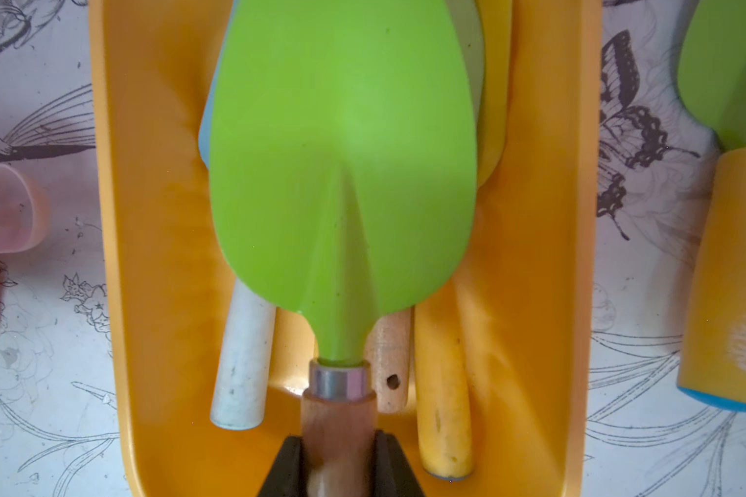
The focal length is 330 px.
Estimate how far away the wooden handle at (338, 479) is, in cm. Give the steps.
Actual span ≈ 1.6 cm
Endpoints: (302, 479), (371, 479)
Span in pixels = 371 - 302 = 69 px
Distance from the camera = focal length * actual span / span in pixels = 330 * 1.6 / 69 = 7.7 cm
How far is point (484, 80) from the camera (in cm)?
13.6
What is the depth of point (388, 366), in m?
0.152
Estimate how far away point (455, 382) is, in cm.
14.8
